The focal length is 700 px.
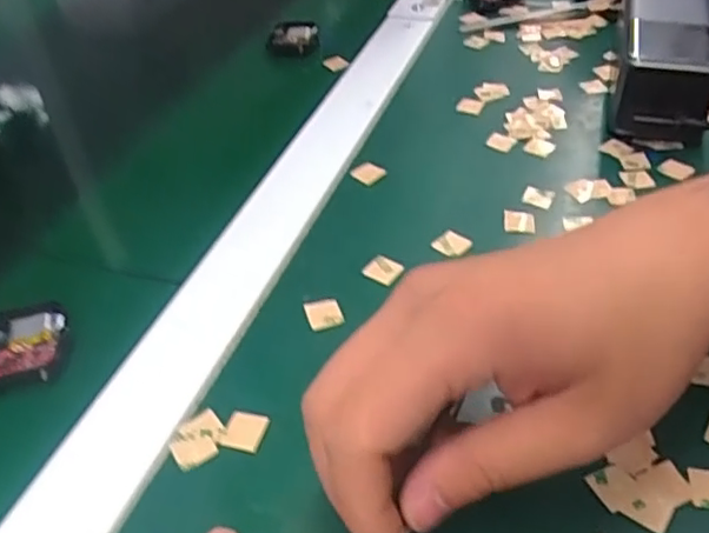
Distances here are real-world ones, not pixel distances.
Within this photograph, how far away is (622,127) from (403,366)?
293 millimetres

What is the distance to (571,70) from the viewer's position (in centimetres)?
49.5

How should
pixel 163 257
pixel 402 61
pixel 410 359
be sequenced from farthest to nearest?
pixel 163 257, pixel 402 61, pixel 410 359

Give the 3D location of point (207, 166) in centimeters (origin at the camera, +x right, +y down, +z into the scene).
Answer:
(-18.2, -12.4, 87.1)

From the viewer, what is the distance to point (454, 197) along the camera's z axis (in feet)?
1.287

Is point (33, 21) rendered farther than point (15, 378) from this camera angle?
Yes

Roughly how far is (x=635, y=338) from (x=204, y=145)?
725mm

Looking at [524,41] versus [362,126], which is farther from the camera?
[524,41]

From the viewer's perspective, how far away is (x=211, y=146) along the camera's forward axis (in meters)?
0.850

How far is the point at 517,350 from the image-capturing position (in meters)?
0.186

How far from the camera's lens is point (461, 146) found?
425mm

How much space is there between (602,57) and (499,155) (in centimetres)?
15.0

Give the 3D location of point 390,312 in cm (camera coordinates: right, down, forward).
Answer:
(1.1, 1.4, 20.9)

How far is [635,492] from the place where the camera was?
0.248 metres

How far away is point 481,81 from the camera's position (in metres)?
0.483

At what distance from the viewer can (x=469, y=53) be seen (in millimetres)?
525

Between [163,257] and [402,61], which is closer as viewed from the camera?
[402,61]

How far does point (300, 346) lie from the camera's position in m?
0.312

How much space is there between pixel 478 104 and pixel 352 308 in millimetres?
203

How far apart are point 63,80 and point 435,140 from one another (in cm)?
57.4

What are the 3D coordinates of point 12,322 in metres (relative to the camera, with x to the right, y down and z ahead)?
(-0.158, 0.026, 0.325)

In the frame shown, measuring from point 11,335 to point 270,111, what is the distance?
20.41 inches

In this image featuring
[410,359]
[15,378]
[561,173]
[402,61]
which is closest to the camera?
[410,359]
